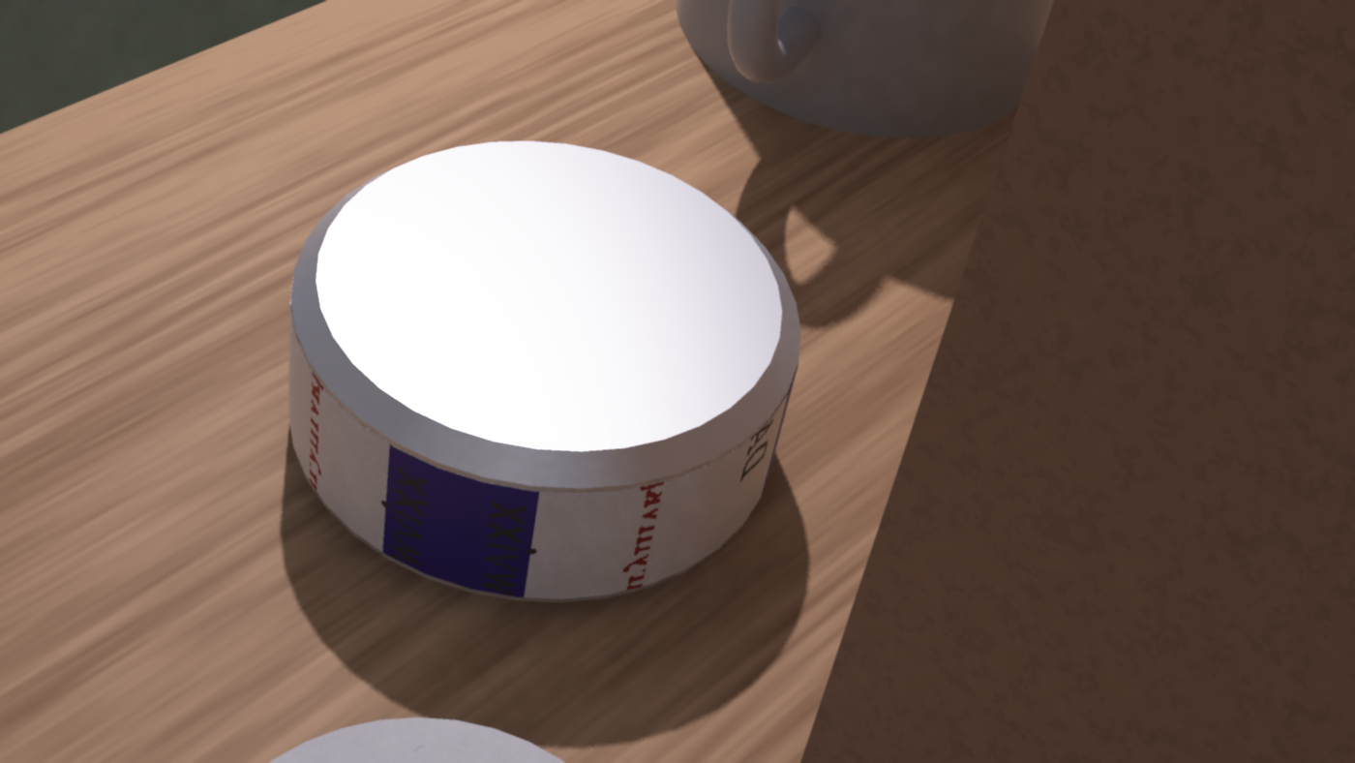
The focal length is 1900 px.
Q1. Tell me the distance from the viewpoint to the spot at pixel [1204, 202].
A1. 180 millimeters

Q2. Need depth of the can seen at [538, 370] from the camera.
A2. 299 millimeters

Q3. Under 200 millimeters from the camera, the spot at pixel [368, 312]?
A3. no

